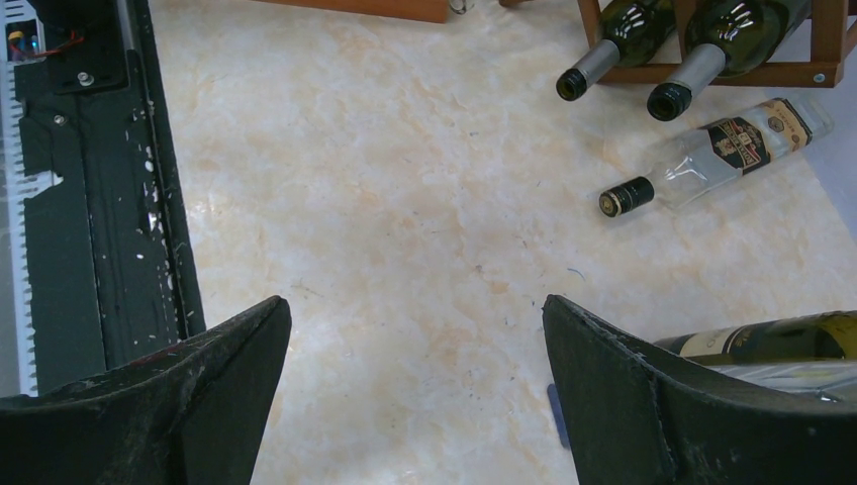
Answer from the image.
If the two were slid sideways, each keeping its distance from the camera, until they overlapped in the picture, which of the black cap @ (632, 194) or the green wine bottle @ (817, 337) would be on top?
The green wine bottle.
Would a block dropped immediately to the image-right of the green wine bottle @ (817, 337) crowd the space between the green wine bottle @ (817, 337) and the black cap @ (632, 194)?
No.
If the picture were rotated 90 degrees to the right, would the black cap @ (632, 194) sit above or below the green wine bottle @ (817, 337)?
Above.
A laser rangefinder at the camera fires one pulse that strikes both the green wine bottle @ (817, 337) and the black cap @ (632, 194). Does the reflection off the green wine bottle @ (817, 337) come back later?
No.
